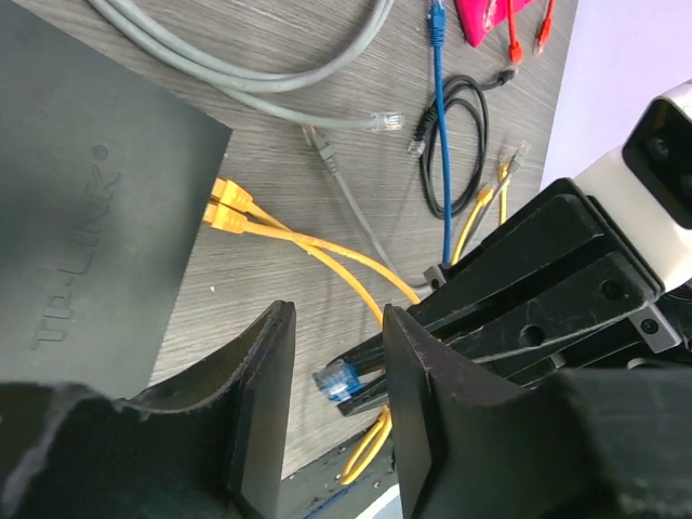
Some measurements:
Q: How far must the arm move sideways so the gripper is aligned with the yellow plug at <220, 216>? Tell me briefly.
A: Maybe 64 mm left.
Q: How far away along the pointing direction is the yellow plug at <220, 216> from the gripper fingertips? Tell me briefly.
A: Around 82 mm forward.
